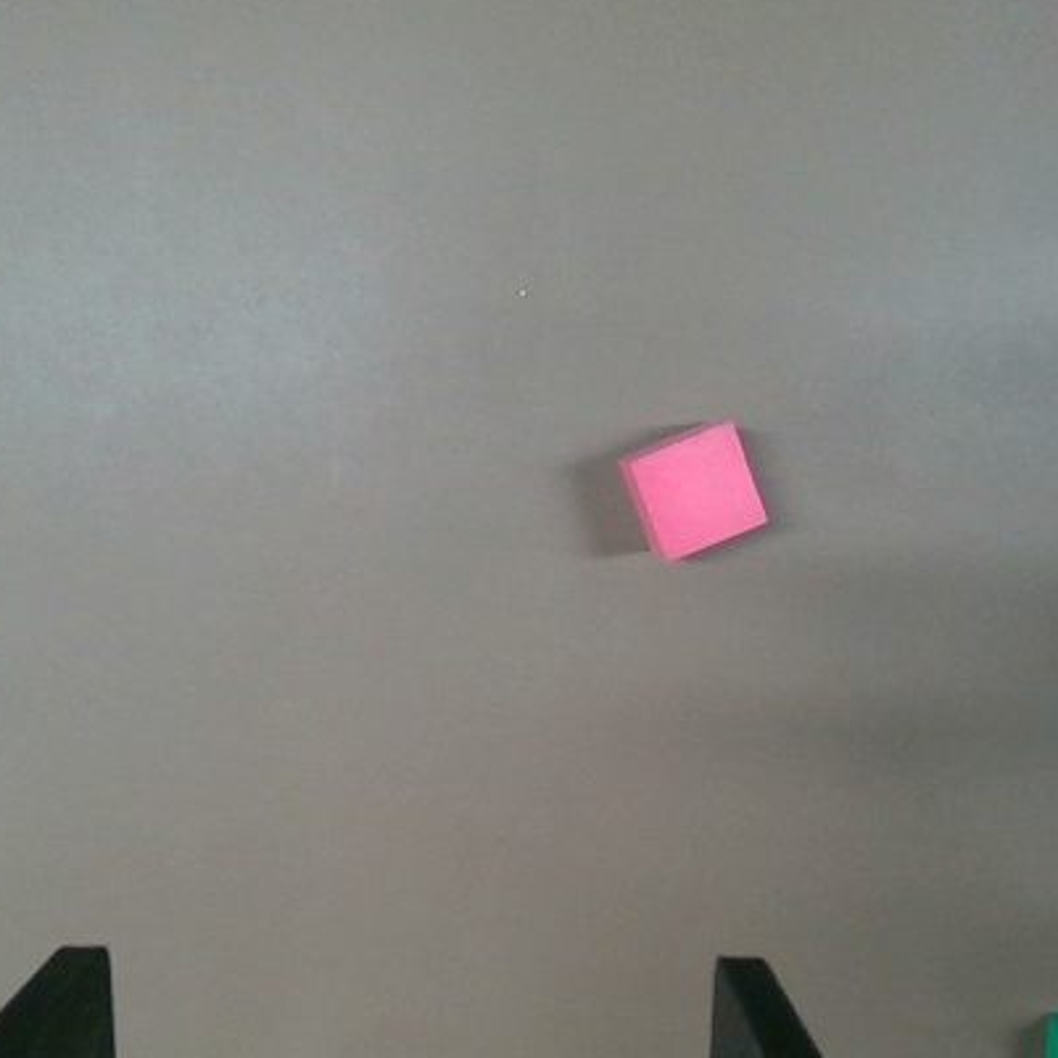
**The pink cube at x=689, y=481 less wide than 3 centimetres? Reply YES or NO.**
NO.

